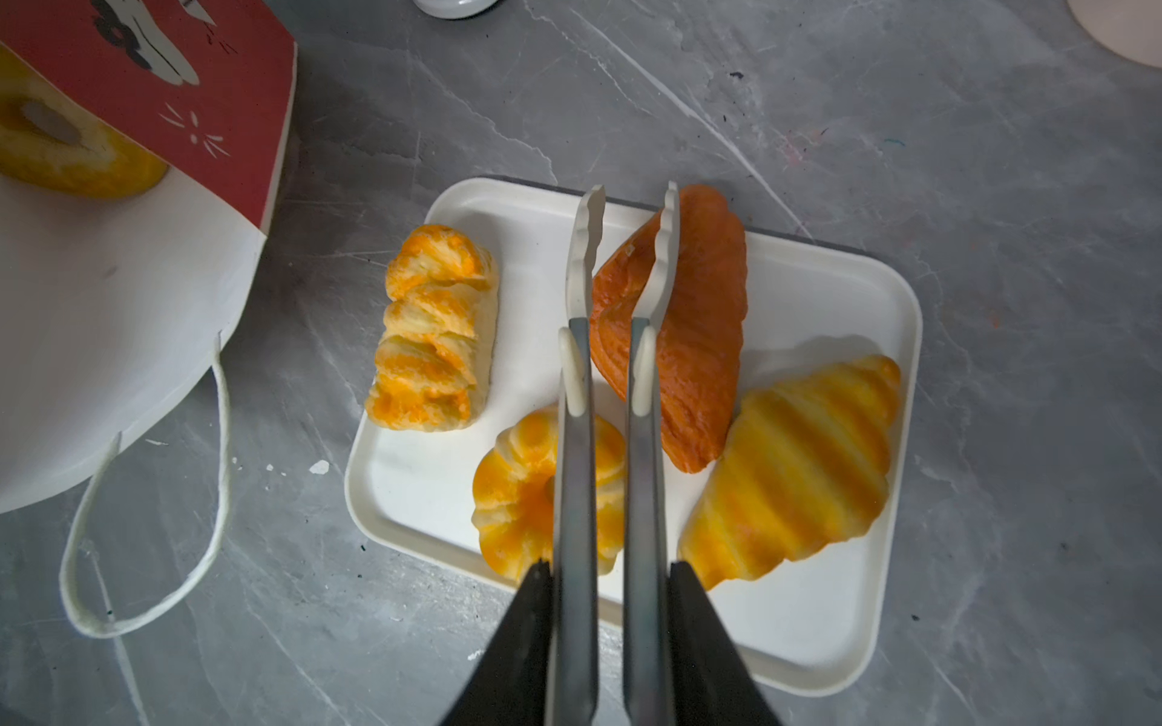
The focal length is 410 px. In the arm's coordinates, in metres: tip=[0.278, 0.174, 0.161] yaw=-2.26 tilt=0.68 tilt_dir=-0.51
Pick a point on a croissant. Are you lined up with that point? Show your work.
Croissant: pixel (799, 452)
Where the gripper would land if it went straight down: (603, 582)
Gap right in the picture ≈ 0.079 m
Gap up in the picture ≈ 0.025 m
Picture right, in the arm's axes = (cos(yaw), sin(yaw)) = (cos(-2.26), sin(-2.26)) = (-0.636, -0.772)
Picture up, in the arm's axes = (-sin(yaw), cos(yaw)) = (0.772, -0.636)
Move = gap right × picture right + gap up × picture up = 0.079 × (-0.636, -0.772) + 0.025 × (0.772, -0.636) = (-0.031, -0.077) m
Goal = tip + move = (0.278, 0.174) + (-0.031, -0.077) = (0.247, 0.097) m
Length of the move = √((-0.031)² + (-0.077)²) = 0.083 m
Lined up (within 0.02 m)? 0.083 ≥ 0.02, so no
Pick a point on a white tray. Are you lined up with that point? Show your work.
White tray: pixel (817, 628)
Where the gripper would land if it went straight down: (603, 582)
Gap right in the picture ≈ 0.094 m
Gap up in the picture ≈ -0.062 m
Picture right, in the arm's axes = (cos(yaw), sin(yaw)) = (cos(-2.26), sin(-2.26)) = (-0.636, -0.772)
Picture up, in the arm's axes = (-sin(yaw), cos(yaw)) = (0.772, -0.636)
Move = gap right × picture right + gap up × picture up = 0.094 × (-0.636, -0.772) + (-0.062) × (0.772, -0.636) = (-0.108, -0.033) m
Goal = tip + move = (0.278, 0.174) + (-0.108, -0.033) = (0.170, 0.141) m
Length of the move = √((-0.108)² + (-0.033)²) = 0.113 m
Lined up (within 0.02 m)? 0.113 ≥ 0.02, so no
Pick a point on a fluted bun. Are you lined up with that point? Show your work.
Fluted bun: pixel (515, 497)
Where the gripper would land if it went straight down: (603, 582)
Gap right in the picture ≈ -0.059 m
Gap up in the picture ≈ 0.004 m
Picture right, in the arm's axes = (cos(yaw), sin(yaw)) = (cos(-2.26), sin(-2.26)) = (-0.636, -0.772)
Picture up, in the arm's axes = (-sin(yaw), cos(yaw)) = (0.772, -0.636)
Move = gap right × picture right + gap up × picture up = -0.059 × (-0.636, -0.772) + 0.004 × (0.772, -0.636) = (0.041, 0.043) m
Goal = tip + move = (0.278, 0.174) + (0.041, 0.043) = (0.319, 0.217) m
Length of the move = √(0.041² + 0.043²) = 0.059 m
Lined up (within 0.02 m)? 0.059 ≥ 0.02, so no
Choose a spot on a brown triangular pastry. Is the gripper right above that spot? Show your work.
Brown triangular pastry: pixel (698, 327)
Where the gripper would land if it went straight down: (603, 582)
Gap right in the picture ≈ 0.034 m
Gap up in the picture ≈ 0.083 m
Picture right, in the arm's axes = (cos(yaw), sin(yaw)) = (cos(-2.26), sin(-2.26)) = (-0.636, -0.772)
Picture up, in the arm's axes = (-sin(yaw), cos(yaw)) = (0.772, -0.636)
Move = gap right × picture right + gap up × picture up = 0.034 × (-0.636, -0.772) + 0.083 × (0.772, -0.636) = (0.042, -0.079) m
Goal = tip + move = (0.278, 0.174) + (0.042, -0.079) = (0.320, 0.095) m
Length of the move = √(0.042² + (-0.079)²) = 0.089 m
Lined up (within 0.02 m)? 0.089 ≥ 0.02, so no
